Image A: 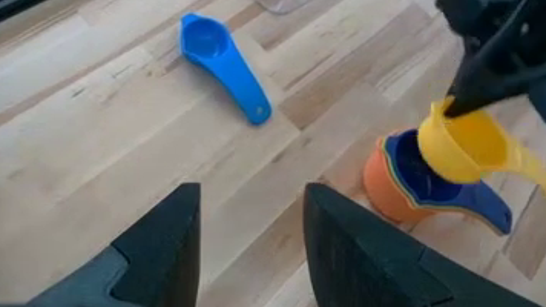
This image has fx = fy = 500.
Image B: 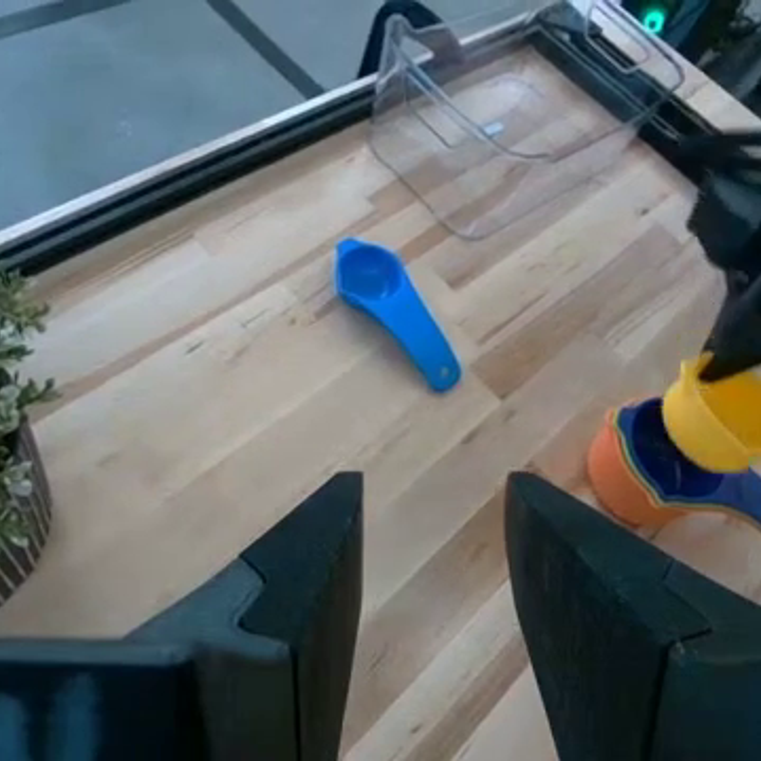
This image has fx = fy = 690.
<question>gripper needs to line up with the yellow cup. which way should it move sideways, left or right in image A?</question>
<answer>right</answer>
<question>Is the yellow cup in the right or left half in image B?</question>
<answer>right</answer>
